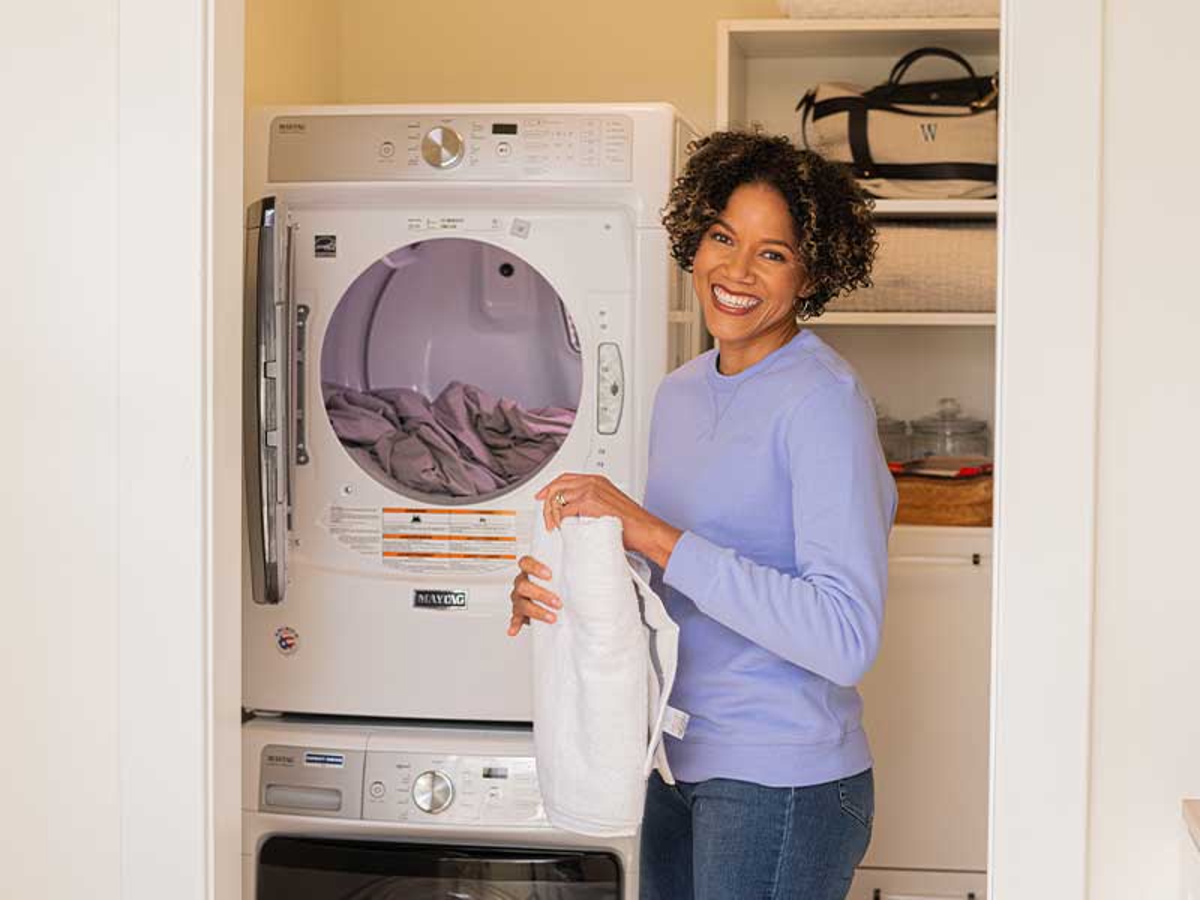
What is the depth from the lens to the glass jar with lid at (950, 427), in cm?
327.9
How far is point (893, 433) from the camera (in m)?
3.312
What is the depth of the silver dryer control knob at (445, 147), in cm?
236.9
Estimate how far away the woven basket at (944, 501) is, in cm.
298.0
